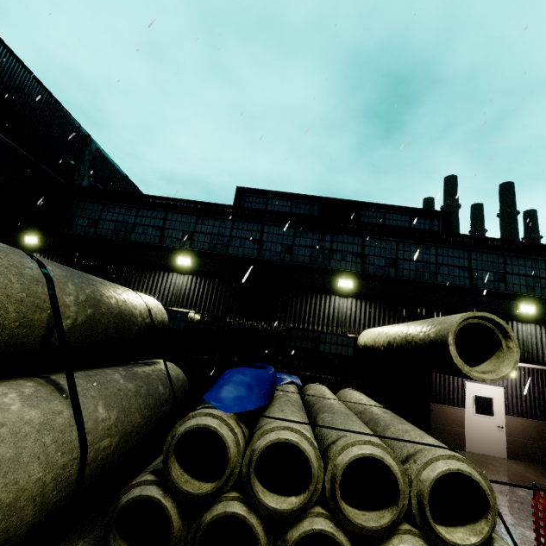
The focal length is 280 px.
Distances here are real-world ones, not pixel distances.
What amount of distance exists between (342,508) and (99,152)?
2571 cm

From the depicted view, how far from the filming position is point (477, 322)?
14.7 feet

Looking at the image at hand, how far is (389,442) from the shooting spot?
4.56 metres

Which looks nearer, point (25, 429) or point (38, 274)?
point (25, 429)

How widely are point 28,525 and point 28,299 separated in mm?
2464

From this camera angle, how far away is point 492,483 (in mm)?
7884

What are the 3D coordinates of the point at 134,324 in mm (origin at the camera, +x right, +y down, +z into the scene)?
(-3130, 1161, 6231)

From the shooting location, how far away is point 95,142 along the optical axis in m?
20.3

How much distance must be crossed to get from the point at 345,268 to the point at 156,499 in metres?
8.49

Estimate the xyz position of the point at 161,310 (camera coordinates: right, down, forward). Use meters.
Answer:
(-3.21, 1.06, 7.98)

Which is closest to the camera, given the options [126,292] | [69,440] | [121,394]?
[69,440]

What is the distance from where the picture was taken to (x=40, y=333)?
384cm

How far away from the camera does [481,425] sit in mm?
10525

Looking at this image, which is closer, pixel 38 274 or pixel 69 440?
pixel 69 440

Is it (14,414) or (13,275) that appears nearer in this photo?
(14,414)

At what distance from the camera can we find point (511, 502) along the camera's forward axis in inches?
270

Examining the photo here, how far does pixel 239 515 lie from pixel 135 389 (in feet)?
9.59

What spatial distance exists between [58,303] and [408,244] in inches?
415

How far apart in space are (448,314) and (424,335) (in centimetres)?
560

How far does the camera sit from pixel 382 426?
514 cm

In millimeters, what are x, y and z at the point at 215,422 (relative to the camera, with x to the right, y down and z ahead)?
(-784, 2021, 3750)

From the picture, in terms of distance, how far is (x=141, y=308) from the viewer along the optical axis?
6.70 m

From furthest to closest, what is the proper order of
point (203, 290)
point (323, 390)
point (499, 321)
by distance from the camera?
point (203, 290), point (323, 390), point (499, 321)
